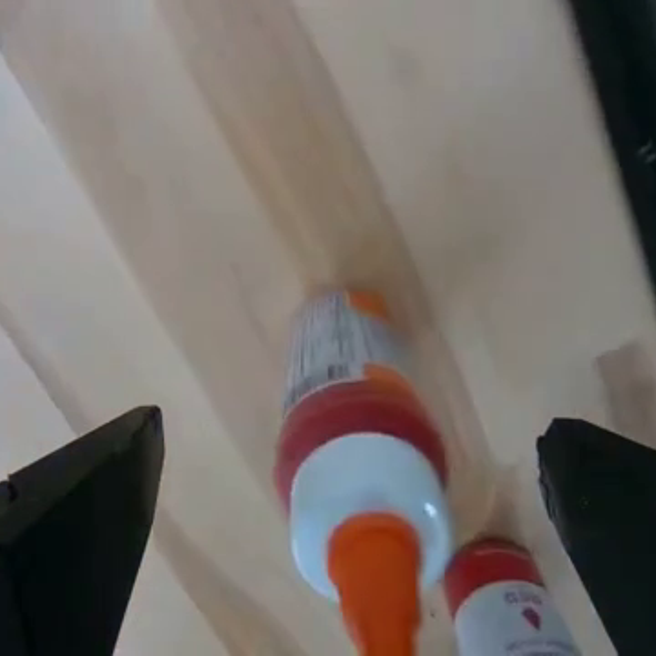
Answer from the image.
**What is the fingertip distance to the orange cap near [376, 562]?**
About 1.0 inches

